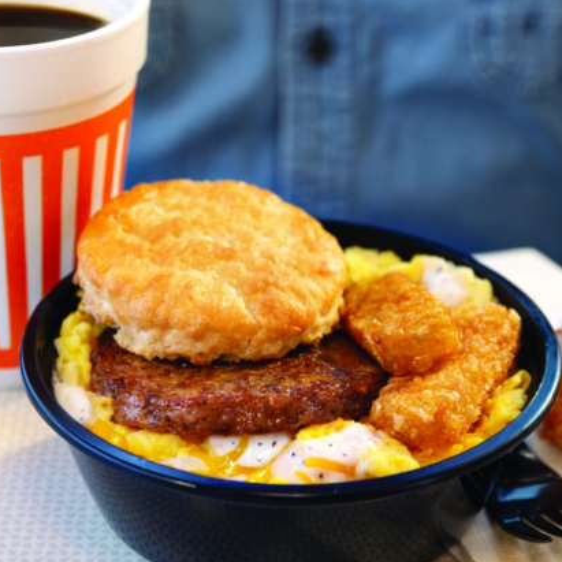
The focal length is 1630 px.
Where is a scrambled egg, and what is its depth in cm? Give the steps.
Position in the image: (311, 442)
Edges: (66, 412), (528, 379)
Span in pixels = √((528 - 66)² + (412 - 379)²) = 463 px
Physical span ≈ 14.3 cm
Distance = focal length × physical span / span in pixels = 1630 × 14.3 / 463 = 50.3 cm
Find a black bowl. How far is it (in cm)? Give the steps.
Position in the image: (290, 516)
Edges: (93, 495), (539, 423)
Span in pixels = √((539 - 93)² + (495 - 423)²) = 452 px
Physical span ≈ 13.9 cm
Distance = focal length × physical span / span in pixels = 1630 × 13.9 / 452 = 50.1 cm
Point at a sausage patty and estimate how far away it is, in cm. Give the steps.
Position in the image: (238, 390)
Edges: (90, 390), (384, 382)
Span in pixels = √((384 - 90)² + (390 - 382)²) = 294 px
Physical span ≈ 9.2 cm
Distance = focal length × physical span / span in pixels = 1630 × 9.2 / 294 = 51.0 cm
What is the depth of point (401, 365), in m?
0.526
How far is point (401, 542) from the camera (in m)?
0.512
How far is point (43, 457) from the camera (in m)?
0.574
